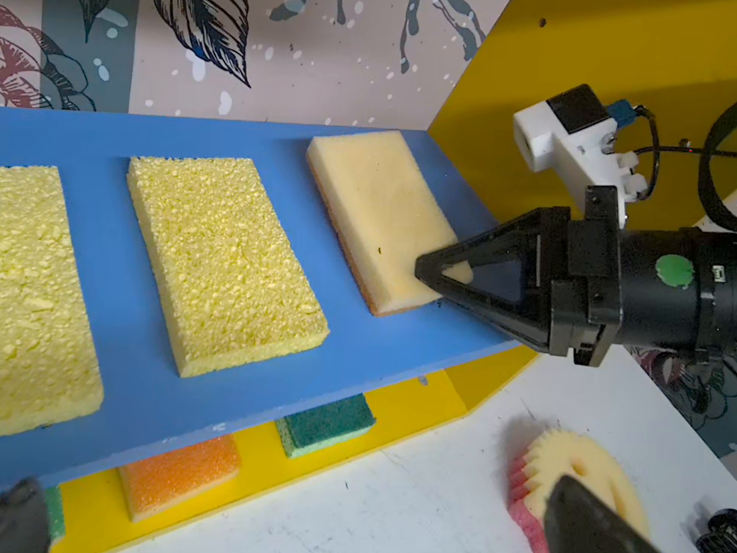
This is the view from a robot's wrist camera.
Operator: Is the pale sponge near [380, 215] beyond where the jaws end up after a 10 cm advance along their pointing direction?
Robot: Yes.
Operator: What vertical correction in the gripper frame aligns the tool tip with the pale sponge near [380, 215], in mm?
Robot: Move 58 mm down.
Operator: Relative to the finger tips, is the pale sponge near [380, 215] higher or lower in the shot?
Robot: The pale sponge near [380, 215] is higher in the shot.
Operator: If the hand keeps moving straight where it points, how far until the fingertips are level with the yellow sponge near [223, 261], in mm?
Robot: About 159 mm.
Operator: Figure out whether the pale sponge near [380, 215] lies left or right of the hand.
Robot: Right for the pale sponge near [380, 215].
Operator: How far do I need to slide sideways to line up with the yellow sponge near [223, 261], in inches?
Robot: 1.3 in left, roughly.
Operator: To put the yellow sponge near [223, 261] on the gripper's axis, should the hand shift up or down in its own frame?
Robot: It's down in the gripper's frame.
